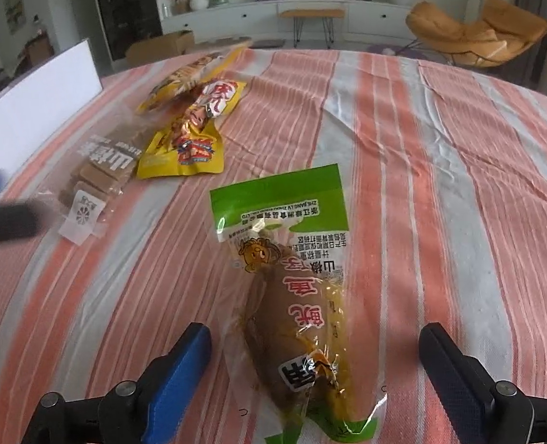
the striped tablecloth seen at <485, 198> → the green header seen at <282, 200> length: 12.8 centimetres
the point at <420, 433> → the point at <325, 321> length: 5.8 centimetres
the point at <119, 394> → the point at <430, 293> length: 12.5 centimetres
the point at <277, 376> → the point at <246, 8> length: 276.4 centimetres
the green header seen at <282, 200> depth estimate: 13.0 centimetres
